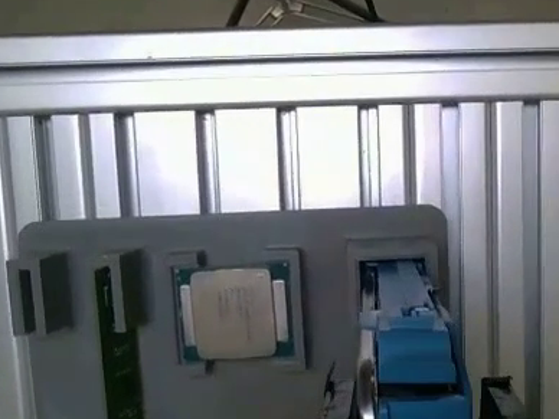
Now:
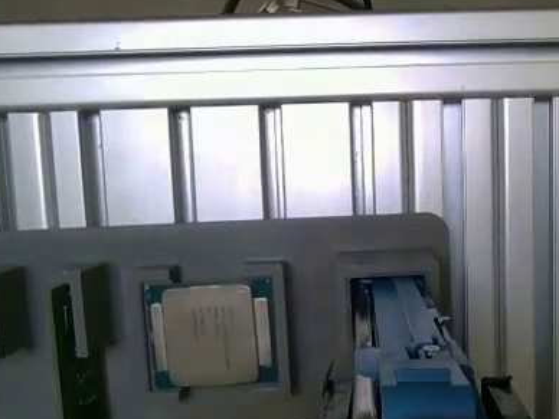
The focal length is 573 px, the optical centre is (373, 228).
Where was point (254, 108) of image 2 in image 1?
[272, 111]
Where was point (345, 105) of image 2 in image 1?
[353, 108]
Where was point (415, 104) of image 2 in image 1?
[417, 107]
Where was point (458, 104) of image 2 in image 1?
[456, 107]
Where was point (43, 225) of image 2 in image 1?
[82, 215]
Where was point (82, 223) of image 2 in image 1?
[117, 214]
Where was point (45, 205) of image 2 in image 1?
[83, 197]
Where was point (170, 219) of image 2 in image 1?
[196, 210]
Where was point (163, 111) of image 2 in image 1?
[190, 113]
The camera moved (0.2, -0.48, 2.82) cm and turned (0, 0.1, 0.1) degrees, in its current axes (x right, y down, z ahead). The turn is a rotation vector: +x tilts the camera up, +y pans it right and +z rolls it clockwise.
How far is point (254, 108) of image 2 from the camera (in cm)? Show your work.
Match in image 1: (272, 111)
Lens distortion: small
Corrected for the turn = (272, 111) rotated by (0, -0.1, -0.1) degrees = (271, 111)
Shift in x = 271 - 254 = 17 px
Pixels from centre = 271 - 373 = -102 px
Depth = (focal length * move right - pixels from centre * move ahead) / shift = (573 * 0.2 - (-102) * 2.82) / 17 = (114.6 - (-287.64)) / 17 = 402.24 / 17 = 23.7 cm
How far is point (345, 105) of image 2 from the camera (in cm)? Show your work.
Match in image 1: (353, 108)
Lens distortion: small
Corrected for the turn = (353, 108) rotated by (0, -0.1, -0.1) degrees = (352, 108)
Shift in x = 352 - 345 = 7 px, too small to triangulate
Depth by eye: about 24.8 cm
